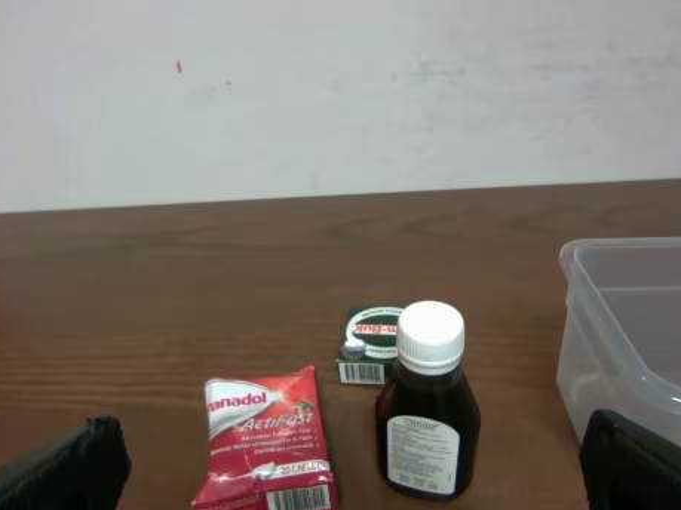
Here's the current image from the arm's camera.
1. Work out how far left or right the white cap is from the claw. (in m) No need to be exact. Positive means right.
+0.04
2. By how much, and which way, is the red Panadol pack off to the side of the gripper (m)? No need to be exact. Positive means right.
-0.04
3. How deep is the red Panadol pack relative to the fingertips, in the gripper's pointing direction (m)? No need to be exact.
0.09
4. How far is the small green box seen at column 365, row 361 from the end of the gripper fingers (m)? No need to be exact.
0.23
5. Vertical misalignment, gripper frame, to the red Panadol pack: how much and which way (m)? No need to be exact. Count up as positive.
-0.13
6. Find the depth of the white cap. (in m) No need to be exact.
0.21
